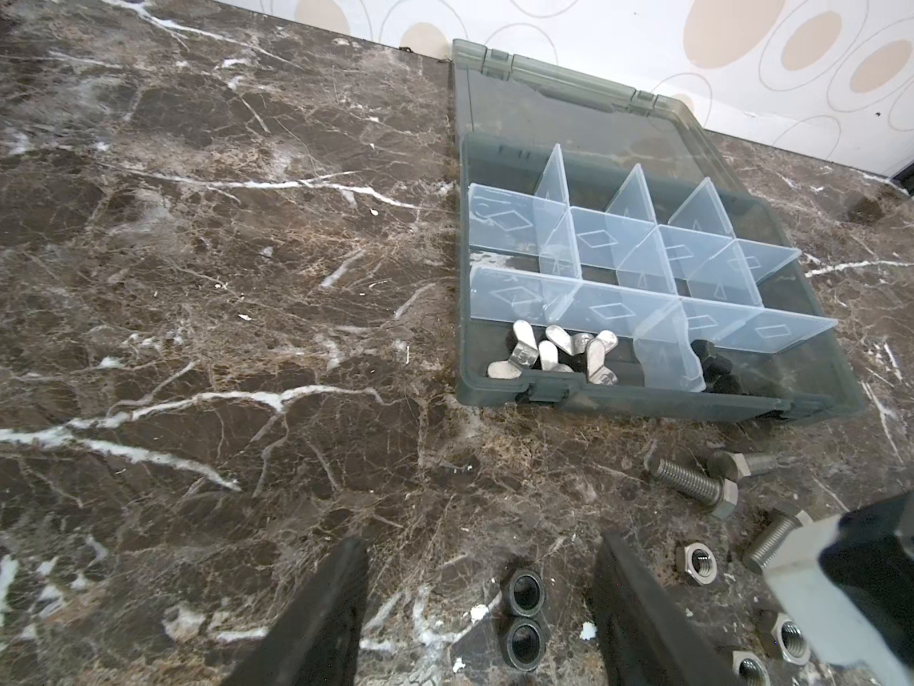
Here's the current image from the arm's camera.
Question: In the robot's wrist image, does the tool tip move up or down to aim at the black nut @ (523, 639)?
Answer: Down

Question: What planar nudge makes the fingers point straight at the silver nut @ (786, 644) (centimeters)?
Answer: 18.7 centimeters right / 17.1 centimeters down

Question: Distance from the jaw tips to the silver nut @ (786, 644) along the approach axis (centimeters)?
Answer: Around 6.8 centimeters

Question: Where does the black nut @ (523, 639) sit, left or right, with respect to the gripper?
Answer: Right

Question: How far does the arm still need to advance before the fingertips are even with the black nut @ (523, 639) (centimeters)?
Answer: Around 5.2 centimeters

